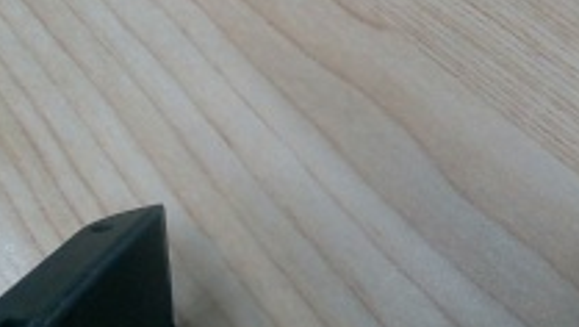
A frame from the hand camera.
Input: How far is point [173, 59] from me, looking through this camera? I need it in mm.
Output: That's 136 millimetres.
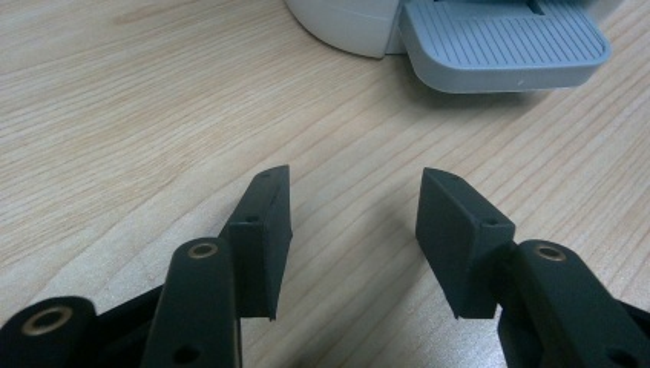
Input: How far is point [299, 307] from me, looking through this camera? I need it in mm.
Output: That's 100 millimetres.
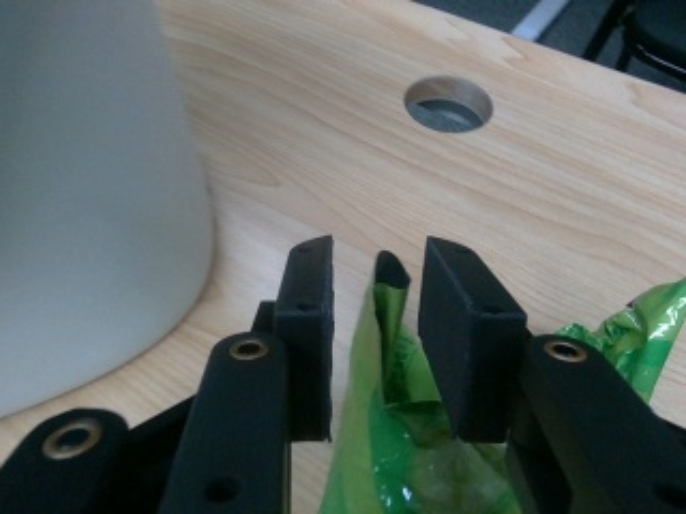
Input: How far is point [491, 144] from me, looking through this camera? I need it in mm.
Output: That's 248 millimetres.
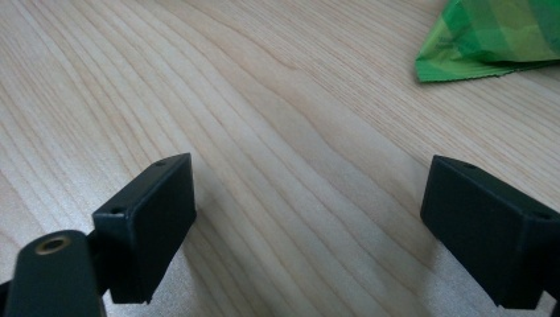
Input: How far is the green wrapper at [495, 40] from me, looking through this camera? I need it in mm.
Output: That's 118 millimetres.
